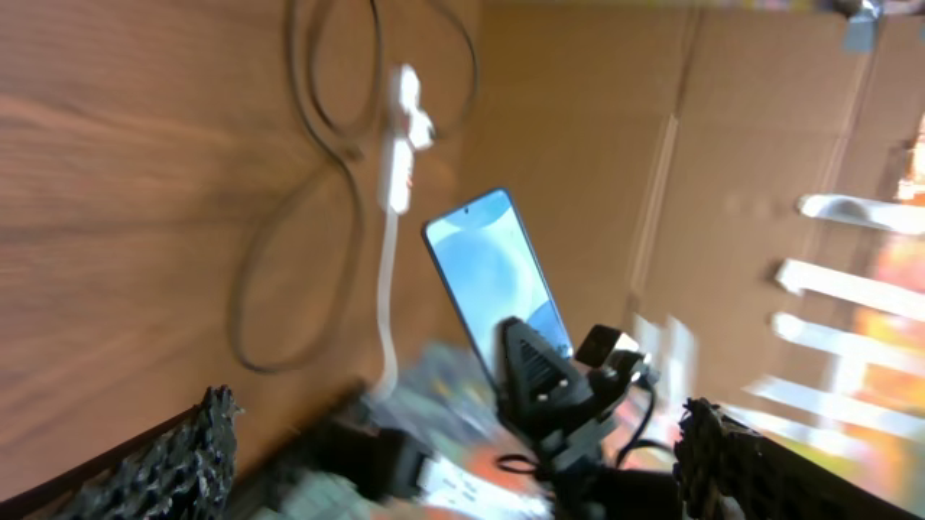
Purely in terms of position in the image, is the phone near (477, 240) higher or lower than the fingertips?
higher
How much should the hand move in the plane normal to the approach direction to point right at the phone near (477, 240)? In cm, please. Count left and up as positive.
-1.0, -6.9
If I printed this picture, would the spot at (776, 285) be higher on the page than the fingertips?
yes
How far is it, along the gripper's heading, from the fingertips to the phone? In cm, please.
25.2
